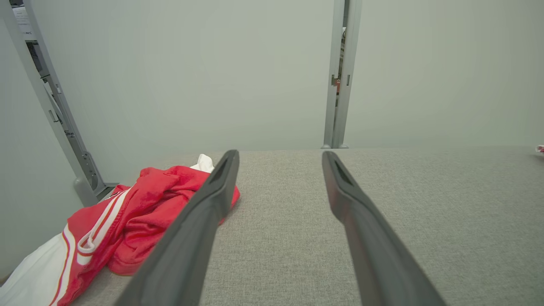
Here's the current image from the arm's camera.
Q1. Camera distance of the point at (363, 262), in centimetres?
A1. approx. 6.1 centimetres

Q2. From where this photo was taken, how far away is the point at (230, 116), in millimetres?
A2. approx. 760 millimetres

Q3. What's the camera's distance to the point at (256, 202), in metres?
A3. approx. 0.322 metres

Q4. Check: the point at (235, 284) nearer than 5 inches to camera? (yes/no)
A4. no

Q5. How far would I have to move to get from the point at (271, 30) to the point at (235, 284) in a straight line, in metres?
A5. approx. 0.660 metres

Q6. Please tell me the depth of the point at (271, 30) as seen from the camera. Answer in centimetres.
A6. approx. 63.7 centimetres

